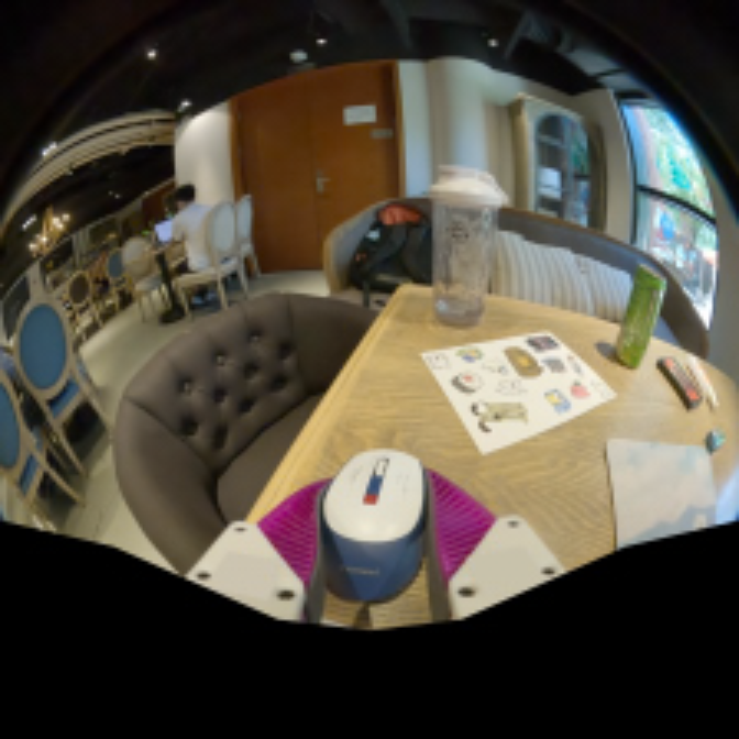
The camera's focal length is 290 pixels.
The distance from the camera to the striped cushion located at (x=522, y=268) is 94.9 cm.
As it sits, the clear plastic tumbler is 20.9 cm tall.
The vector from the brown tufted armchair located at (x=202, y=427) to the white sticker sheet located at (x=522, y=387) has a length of 54.2 cm.
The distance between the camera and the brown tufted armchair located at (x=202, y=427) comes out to 48.8 cm.
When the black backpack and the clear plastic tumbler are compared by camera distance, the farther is the black backpack.
